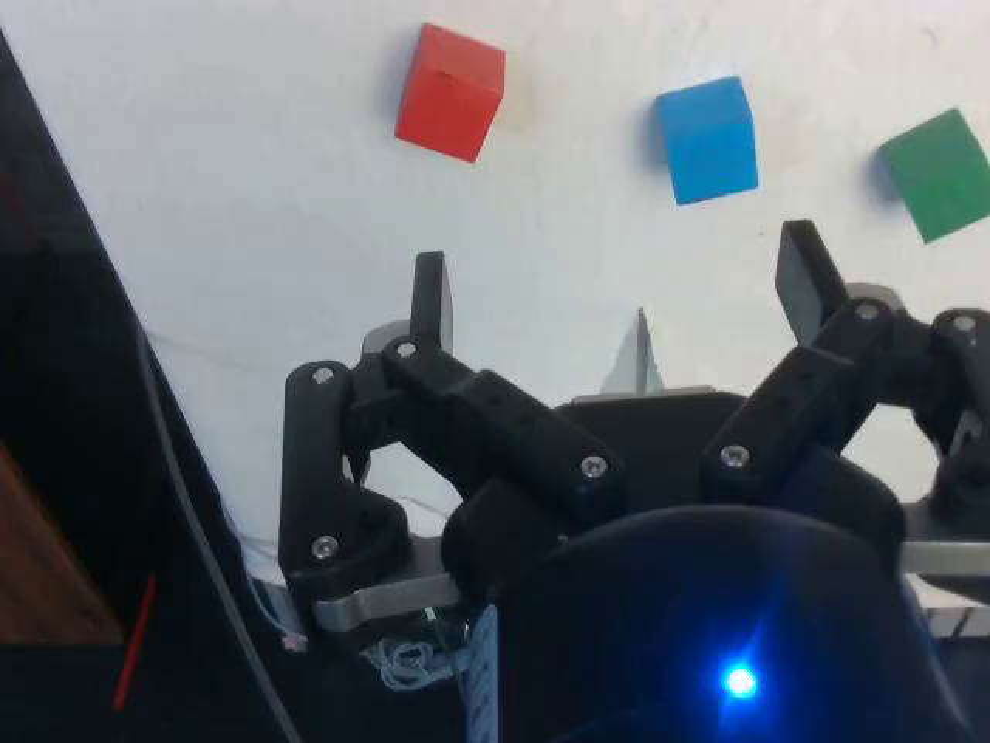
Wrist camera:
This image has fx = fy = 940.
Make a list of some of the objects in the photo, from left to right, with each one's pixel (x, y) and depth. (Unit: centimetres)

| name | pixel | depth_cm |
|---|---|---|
| red cube | [455, 82] | 51.5 |
| blue cube | [707, 130] | 53.4 |
| green cube | [939, 169] | 55.8 |

